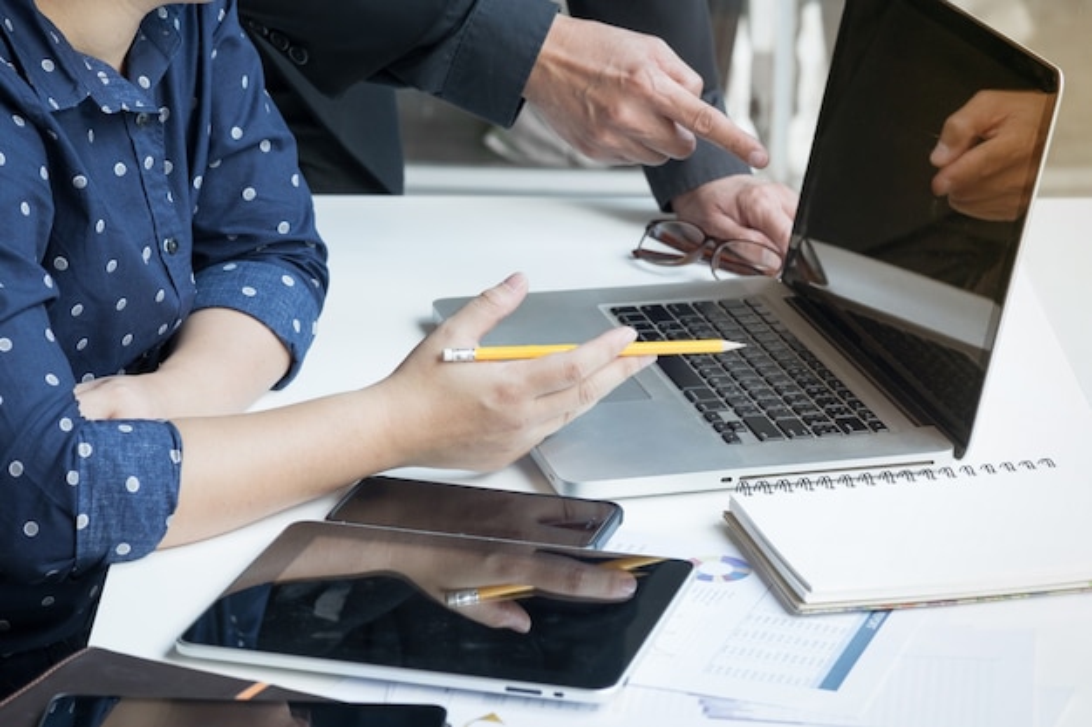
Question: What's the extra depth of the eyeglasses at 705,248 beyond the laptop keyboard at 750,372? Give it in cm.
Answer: 26 cm

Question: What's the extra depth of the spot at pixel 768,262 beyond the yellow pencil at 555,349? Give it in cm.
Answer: 34 cm

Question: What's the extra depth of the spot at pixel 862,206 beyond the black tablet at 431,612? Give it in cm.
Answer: 33 cm

